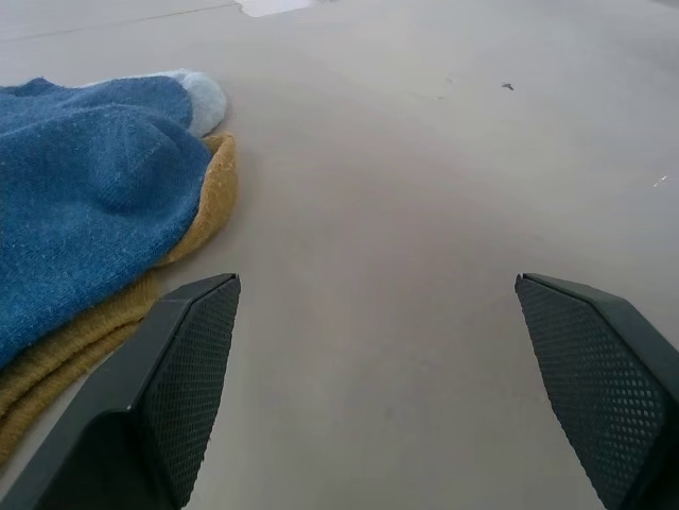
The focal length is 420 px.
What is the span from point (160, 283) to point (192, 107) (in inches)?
4.31

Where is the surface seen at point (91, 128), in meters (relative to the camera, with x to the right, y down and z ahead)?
(-0.095, -0.050, 0.159)

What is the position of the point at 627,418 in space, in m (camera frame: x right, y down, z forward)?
(0.045, 0.025, 0.064)

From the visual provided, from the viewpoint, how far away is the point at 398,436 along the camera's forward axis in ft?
0.371

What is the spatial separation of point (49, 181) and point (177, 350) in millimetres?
121

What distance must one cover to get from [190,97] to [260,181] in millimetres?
69

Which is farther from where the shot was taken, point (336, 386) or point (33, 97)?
point (33, 97)

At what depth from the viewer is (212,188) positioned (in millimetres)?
160

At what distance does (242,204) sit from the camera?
0.577ft

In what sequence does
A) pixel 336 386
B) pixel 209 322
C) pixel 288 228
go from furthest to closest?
pixel 288 228, pixel 336 386, pixel 209 322

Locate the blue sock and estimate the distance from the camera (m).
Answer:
(84,202), 0.149 m

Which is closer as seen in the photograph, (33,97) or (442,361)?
(442,361)

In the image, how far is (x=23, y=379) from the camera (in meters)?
0.115

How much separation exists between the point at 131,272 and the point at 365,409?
86 millimetres

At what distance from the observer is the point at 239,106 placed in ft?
0.762

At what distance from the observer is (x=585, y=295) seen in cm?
7.7

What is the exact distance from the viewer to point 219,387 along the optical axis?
85mm

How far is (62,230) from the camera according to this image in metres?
0.140
